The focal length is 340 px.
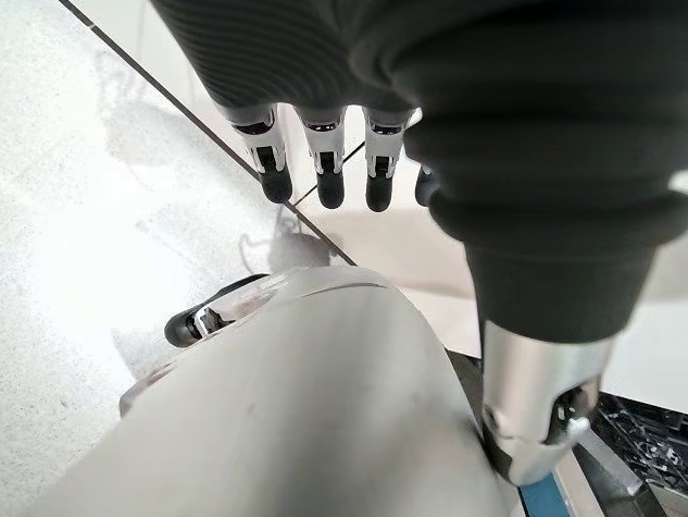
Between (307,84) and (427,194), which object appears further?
(427,194)

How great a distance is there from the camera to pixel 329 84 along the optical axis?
0.08 m

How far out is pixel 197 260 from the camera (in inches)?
23.22

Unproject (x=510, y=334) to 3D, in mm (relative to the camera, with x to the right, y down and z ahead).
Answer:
(34, 16, 68)

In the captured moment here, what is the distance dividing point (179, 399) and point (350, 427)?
56 mm

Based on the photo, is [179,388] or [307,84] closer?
[307,84]

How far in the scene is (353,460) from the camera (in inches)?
3.25

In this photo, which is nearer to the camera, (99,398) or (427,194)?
(427,194)

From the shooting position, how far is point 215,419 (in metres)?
0.10

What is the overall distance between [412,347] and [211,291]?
534 millimetres

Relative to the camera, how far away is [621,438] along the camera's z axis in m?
0.57

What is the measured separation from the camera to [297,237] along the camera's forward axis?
652mm

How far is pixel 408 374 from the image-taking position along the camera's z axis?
4.26 inches

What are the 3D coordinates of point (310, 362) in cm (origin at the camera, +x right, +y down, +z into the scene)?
(-1.1, 3.4, 10.9)

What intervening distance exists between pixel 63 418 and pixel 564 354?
669 mm

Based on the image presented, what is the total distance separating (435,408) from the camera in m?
0.10

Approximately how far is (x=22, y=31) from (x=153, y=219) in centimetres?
35.6
